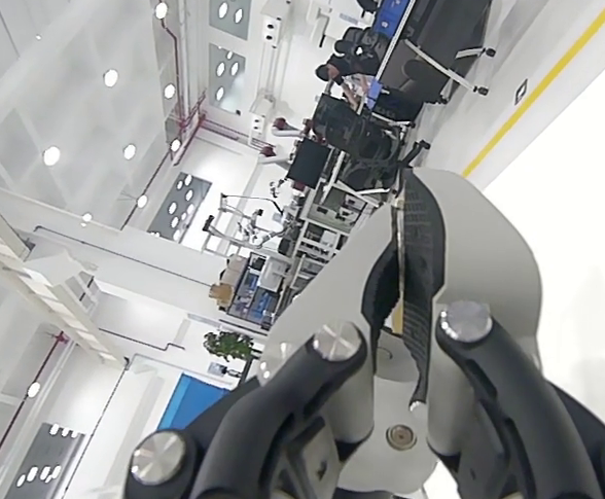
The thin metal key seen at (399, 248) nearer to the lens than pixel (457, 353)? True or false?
False.
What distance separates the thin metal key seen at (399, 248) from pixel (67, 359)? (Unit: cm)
Somewhere around 844.7 centimeters.
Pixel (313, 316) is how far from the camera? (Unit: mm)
118 millimeters, roughly.
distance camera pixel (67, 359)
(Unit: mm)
It's 7694 millimeters away.
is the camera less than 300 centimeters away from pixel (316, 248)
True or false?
False.
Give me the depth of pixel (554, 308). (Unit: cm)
I'd estimate 44.1 centimeters.
